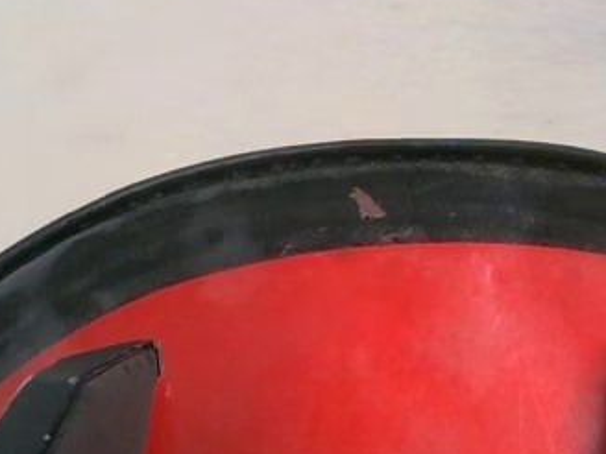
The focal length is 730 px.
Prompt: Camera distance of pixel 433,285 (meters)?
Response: Roughly 0.115 m.

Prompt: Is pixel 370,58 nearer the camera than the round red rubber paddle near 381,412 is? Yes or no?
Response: No.

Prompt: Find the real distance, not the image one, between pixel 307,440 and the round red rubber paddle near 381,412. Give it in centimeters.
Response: approx 1.1 cm

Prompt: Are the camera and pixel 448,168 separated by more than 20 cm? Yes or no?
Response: No.

